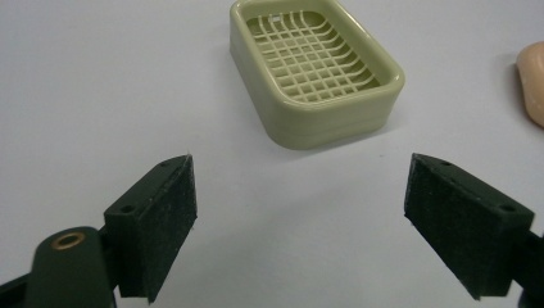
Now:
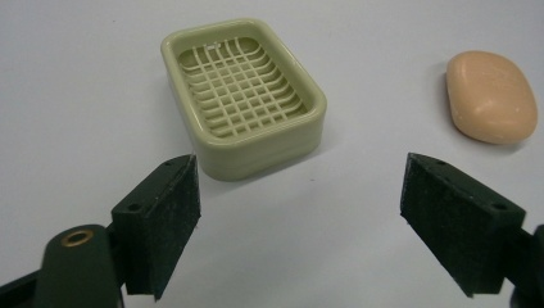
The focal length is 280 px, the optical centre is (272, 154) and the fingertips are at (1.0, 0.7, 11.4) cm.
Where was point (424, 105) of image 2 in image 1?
[492, 94]
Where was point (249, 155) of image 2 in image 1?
[320, 123]
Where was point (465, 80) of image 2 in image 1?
[541, 69]
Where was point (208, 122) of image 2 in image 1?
[279, 88]
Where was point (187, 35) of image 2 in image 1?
[257, 1]
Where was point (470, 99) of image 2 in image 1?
out of view
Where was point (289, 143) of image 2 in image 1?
[362, 115]
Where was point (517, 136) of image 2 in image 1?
out of view
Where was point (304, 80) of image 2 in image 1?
[379, 53]
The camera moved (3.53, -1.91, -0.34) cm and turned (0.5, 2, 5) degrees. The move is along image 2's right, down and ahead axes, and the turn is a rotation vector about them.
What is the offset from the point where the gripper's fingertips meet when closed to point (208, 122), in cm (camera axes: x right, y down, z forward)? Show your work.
Same point in image 1: (279, 88)
Lens distortion: small
With the camera's turn undone = (279, 88) rotated by (-0.5, -2, -5) degrees = (264, 91)
Parallax in x = 264 - 208 = 56 px
Pixels from centre = 264 - 272 = -8 px
Depth = (focal length * move right - pixels from centre * move ahead) / parallax = (280 * 3.53 - (-8) * (-0.34)) / 56 = (988.4 - 2.72) / 56 = 985.68 / 56 = 17.6 cm
Right of the camera = (x - centre x) * depth / focal length = (208 - 272) * 17.6 / 280 = -4.0 cm
Down from the camera = (y - centre y) * depth / focal length = (122 - 154) * 17.6 / 280 = -2.0 cm
Offset = (right, down, depth) - fingertips = (-4.0, -2.0, 17.6) - (1.0, 0.7, 11.4) = (-5.0, -2.7, 6.2) cm
Between the fingers? no
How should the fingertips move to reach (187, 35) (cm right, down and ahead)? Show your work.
Same point in image 1: (257, 1)
Lens distortion: small
With the camera's turn undone = (257, 1) rotated by (-0.5, -2, -5) degrees = (234, 6)
Parallax in x = 234 - 187 = 47 px
Pixels from centre = 234 - 272 = -38 px
Depth = (focal length * move right - pixels from centre * move ahead) / parallax = (280 * 3.53 - (-38) * (-0.34)) / 47 = (988.4 - 12.92) / 47 = 975.48 / 47 = 20.8 cm
Right of the camera = (x - centre x) * depth / focal length = (187 - 272) * 20.8 / 280 = -6.3 cm
Down from the camera = (y - centre y) * depth / focal length = (35 - 154) * 20.8 / 280 = -8.8 cm
Offset = (right, down, depth) - fingertips = (-6.3, -8.8, 20.8) - (1.0, 0.7, 11.4) = (-7.3, -9.5, 9.4) cm
Between the fingers? no
